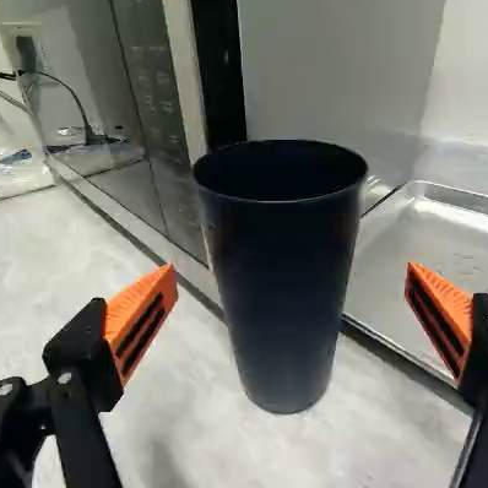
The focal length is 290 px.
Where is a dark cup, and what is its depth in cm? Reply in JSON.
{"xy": [272, 231], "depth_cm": 11.7}
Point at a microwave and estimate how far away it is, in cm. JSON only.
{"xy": [201, 27], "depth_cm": 14.5}
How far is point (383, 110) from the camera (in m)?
0.32
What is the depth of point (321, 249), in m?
0.13
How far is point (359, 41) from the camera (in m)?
0.25
